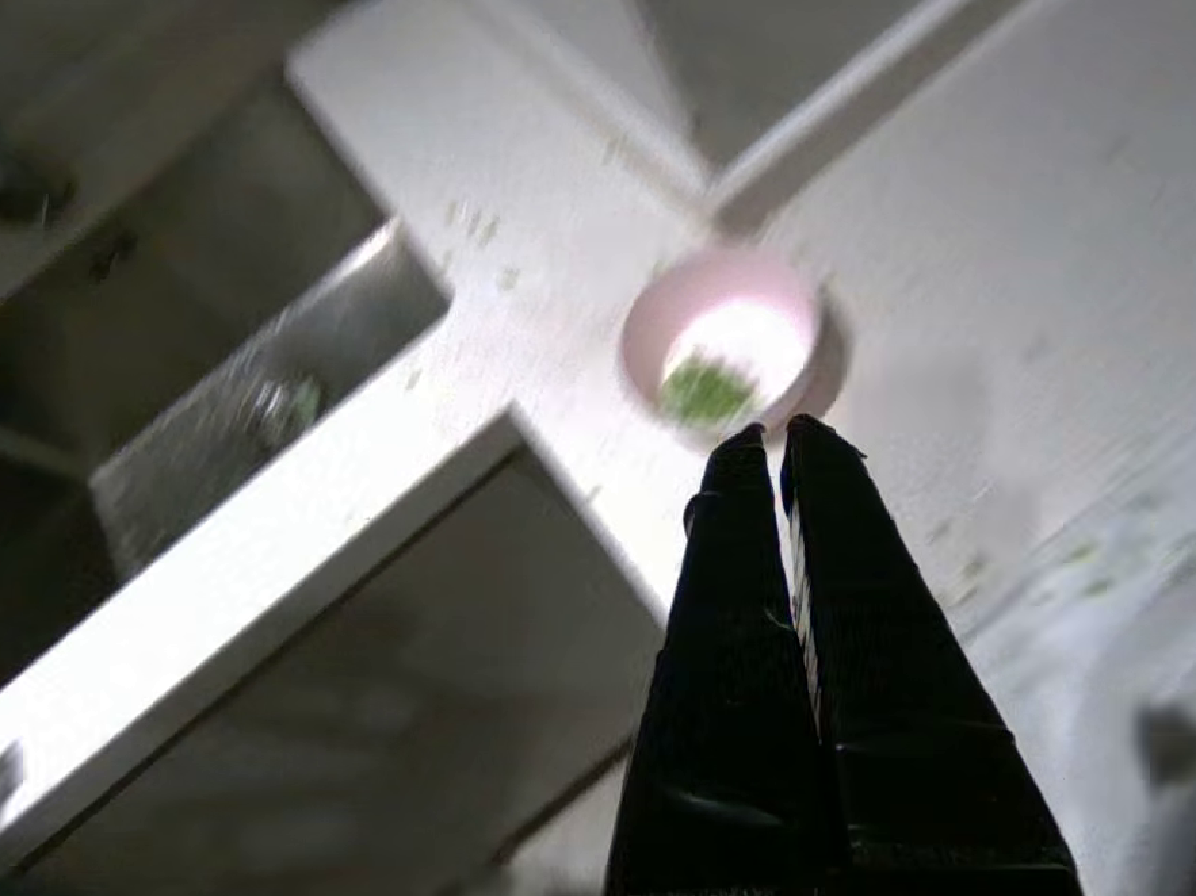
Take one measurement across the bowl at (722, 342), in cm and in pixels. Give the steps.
True size ≈ 11.5 cm
Edges: (622, 342), (817, 342)
Size in pixels = 817 - 622 = 195 px
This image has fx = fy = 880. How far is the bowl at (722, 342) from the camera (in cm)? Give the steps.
Distance from the camera = focal length × true size / size in pixels = 880 × 11.5 / 195 = 51.9 cm
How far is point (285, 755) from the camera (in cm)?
74.2
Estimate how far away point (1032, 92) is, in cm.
54.0
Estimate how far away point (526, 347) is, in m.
0.592
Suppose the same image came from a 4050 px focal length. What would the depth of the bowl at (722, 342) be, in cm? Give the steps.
Distance from the camera = focal length × true size / size in pixels = 4050 × 11.5 / 195 = 238.8 cm
